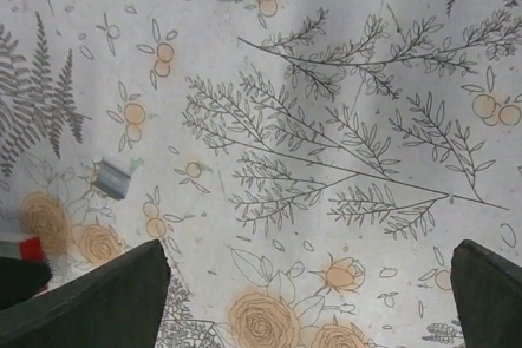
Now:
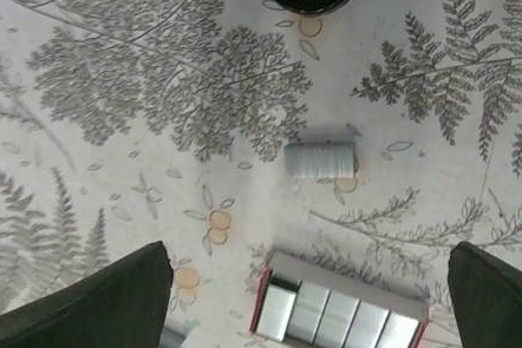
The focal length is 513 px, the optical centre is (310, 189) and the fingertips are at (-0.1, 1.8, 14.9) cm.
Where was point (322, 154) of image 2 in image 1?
out of view
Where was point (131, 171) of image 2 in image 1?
[97, 10]
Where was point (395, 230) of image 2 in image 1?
[308, 52]
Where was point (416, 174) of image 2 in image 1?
out of view
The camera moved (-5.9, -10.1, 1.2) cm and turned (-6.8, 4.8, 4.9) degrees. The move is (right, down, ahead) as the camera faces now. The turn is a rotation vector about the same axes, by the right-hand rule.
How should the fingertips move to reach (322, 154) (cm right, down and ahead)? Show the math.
Match in image 1: out of view, so can't triangulate
Estimated depth ~ 19.3 cm
Right of the camera = (x - centre x) * depth / focal length = (322 - 310) * 19.3 / 513 = 0.5 cm
Down from the camera = (y - centre y) * depth / focal length = (154 - 189) * 19.3 / 513 = -1.3 cm
From the fingertips = (right, down, depth) - fingertips = (0.5, -1.3, 19.3) - (-0.1, 1.8, 14.9) = (0.6, -3.1, 4.4) cm
Is that point where the fingertips would close? no
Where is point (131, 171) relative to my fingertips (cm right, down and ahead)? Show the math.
Match in image 1: (97, 10)
Lens distortion: small
Corrected for the turn = (97, 10) rotated by (6.8, -4.8, -4.9) degrees = (13, -48)
Disparity in y = -48 - 171 = -219 px
Pixels from centre = -48 - 189 = -237 px
Depth = (focal length * move down - pixels from centre * move ahead) / disparity = (513 * (-10.1) - (-237) * 1.2) / (-219) = (-5181.3 - (-284.4)) / (-219) = -4896.9 / (-219) = 22.4 cm
Right of the camera = (x - centre x) * depth / focal length = (131 - 310) * 22.4 / 513 = -7.8 cm
Down from the camera = (y - centre y) * depth / focal length = (171 - 189) * 22.4 / 513 = -0.8 cm
From the fingertips = (right, down, depth) - fingertips = (-7.8, -0.8, 22.4) - (-0.1, 1.8, 14.9) = (-7.7, -2.6, 7.5) cm
Is that point where the fingertips would close? no
